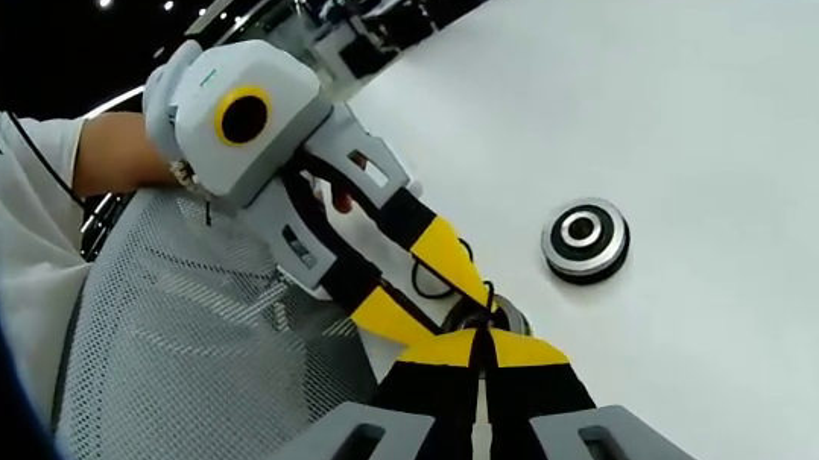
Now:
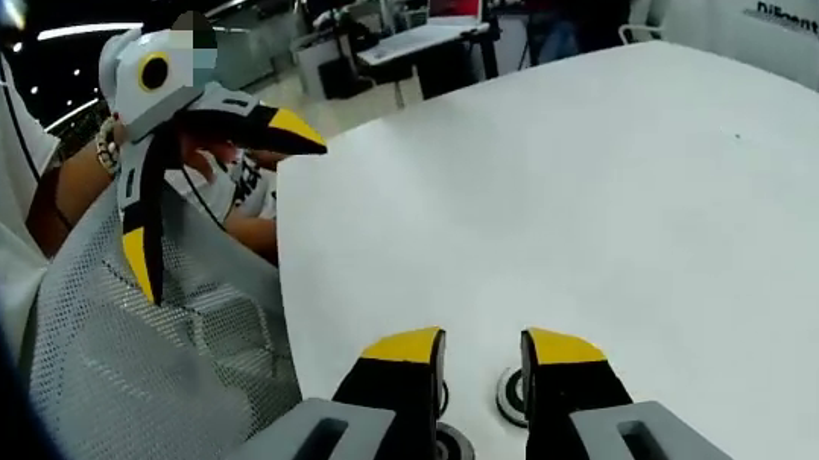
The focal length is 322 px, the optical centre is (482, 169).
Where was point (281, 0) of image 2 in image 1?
[281, 8]
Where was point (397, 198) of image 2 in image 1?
[427, 115]
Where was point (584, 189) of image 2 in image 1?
[608, 53]
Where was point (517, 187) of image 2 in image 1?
[541, 69]
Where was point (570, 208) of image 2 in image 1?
[598, 71]
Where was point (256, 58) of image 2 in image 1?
hidden
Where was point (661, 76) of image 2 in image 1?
out of view
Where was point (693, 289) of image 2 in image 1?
[747, 117]
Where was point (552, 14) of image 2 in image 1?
out of view
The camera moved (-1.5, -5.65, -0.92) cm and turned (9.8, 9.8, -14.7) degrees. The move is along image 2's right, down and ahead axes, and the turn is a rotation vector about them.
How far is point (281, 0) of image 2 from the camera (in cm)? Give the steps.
In image 1: (281, 8)
Lens distortion: too large to triangulate
Depth ~ 355.9 cm
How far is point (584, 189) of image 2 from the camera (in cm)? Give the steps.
In image 1: (608, 53)
Lens distortion: too large to triangulate
Depth ~ 33.2 cm
